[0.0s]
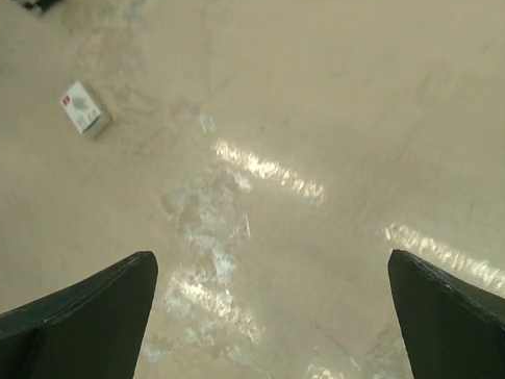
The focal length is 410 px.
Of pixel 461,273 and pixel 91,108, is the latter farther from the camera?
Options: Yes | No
Yes
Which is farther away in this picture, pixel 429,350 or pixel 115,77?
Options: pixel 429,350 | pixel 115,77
pixel 115,77
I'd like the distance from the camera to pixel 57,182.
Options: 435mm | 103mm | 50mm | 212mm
435mm
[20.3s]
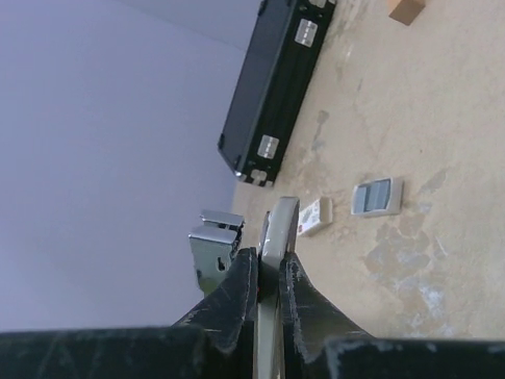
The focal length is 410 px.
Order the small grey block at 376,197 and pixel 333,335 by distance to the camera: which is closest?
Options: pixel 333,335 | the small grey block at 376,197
pixel 333,335
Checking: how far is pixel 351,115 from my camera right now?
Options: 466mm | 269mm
466mm
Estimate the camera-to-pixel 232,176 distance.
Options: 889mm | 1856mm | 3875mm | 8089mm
889mm
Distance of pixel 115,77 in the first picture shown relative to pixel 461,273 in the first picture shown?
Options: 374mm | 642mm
374mm
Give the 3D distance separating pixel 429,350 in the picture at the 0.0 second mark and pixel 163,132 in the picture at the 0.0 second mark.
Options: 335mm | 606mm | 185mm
335mm
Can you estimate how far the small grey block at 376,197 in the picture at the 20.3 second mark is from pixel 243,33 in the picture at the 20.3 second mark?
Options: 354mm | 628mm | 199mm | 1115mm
628mm
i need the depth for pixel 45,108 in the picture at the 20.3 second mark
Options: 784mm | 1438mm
784mm
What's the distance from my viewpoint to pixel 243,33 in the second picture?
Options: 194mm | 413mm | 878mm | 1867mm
878mm
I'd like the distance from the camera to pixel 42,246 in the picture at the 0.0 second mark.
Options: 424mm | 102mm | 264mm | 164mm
424mm
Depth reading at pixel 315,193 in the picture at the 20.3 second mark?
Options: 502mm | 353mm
502mm
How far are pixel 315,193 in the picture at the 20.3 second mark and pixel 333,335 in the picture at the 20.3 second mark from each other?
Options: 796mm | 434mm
434mm
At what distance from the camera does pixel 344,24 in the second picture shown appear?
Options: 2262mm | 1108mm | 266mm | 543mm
543mm
